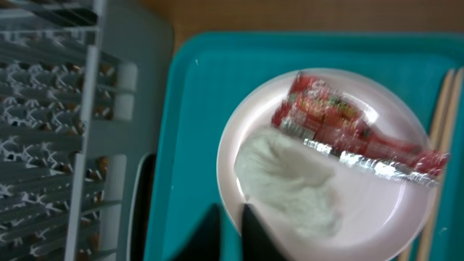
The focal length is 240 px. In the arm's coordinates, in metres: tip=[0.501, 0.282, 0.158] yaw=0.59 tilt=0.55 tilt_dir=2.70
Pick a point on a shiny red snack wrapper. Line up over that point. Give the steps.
Shiny red snack wrapper: pixel (316, 116)
Going straight down, the gripper lands at: (275, 168)
Gap right in the picture ≈ 0.039 m
Gap up in the picture ≈ 0.052 m
Picture right, in the arm's axes = (cos(yaw), sin(yaw)) = (cos(0.59), sin(0.59)) = (0.831, 0.556)
Picture up, in the arm's axes = (-sin(yaw), cos(yaw)) = (-0.556, 0.831)
Move = gap right * picture right + gap up * picture up = 0.039 * (0.831, 0.556) + 0.052 * (-0.556, 0.831) = (0.003, 0.065) m
Goal = tip + move = (0.501, 0.282) + (0.003, 0.065) = (0.504, 0.347) m
Distance to move = sqrt(0.003^2 + 0.065^2) = 0.065 m
Already lined up (within 0.02 m)? 0.065 >= 0.02, so no
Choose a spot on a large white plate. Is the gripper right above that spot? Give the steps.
Large white plate: pixel (384, 206)
Going straight down, the gripper lands at: (275, 168)
Gap right in the picture ≈ 0.097 m
Gap up in the picture ≈ -0.029 m
Picture right, in the arm's axes = (cos(yaw), sin(yaw)) = (cos(0.59), sin(0.59)) = (0.831, 0.556)
Picture up, in the arm's axes = (-sin(yaw), cos(yaw)) = (-0.556, 0.831)
Move = gap right * picture right + gap up * picture up = 0.097 * (0.831, 0.556) + (-0.029) * (-0.556, 0.831) = (0.097, 0.030) m
Goal = tip + move = (0.501, 0.282) + (0.097, 0.030) = (0.598, 0.312) m
Distance to move = sqrt(0.097^2 + 0.030^2) = 0.102 m
Lined up (within 0.02 m)? 0.102 >= 0.02, so no
